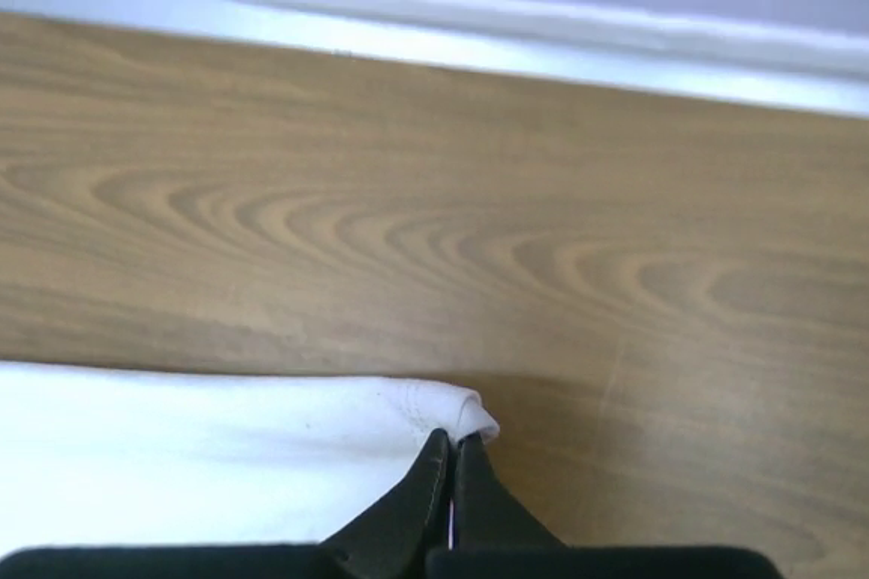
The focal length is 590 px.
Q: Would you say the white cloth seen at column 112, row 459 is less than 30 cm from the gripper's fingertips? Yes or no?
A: yes
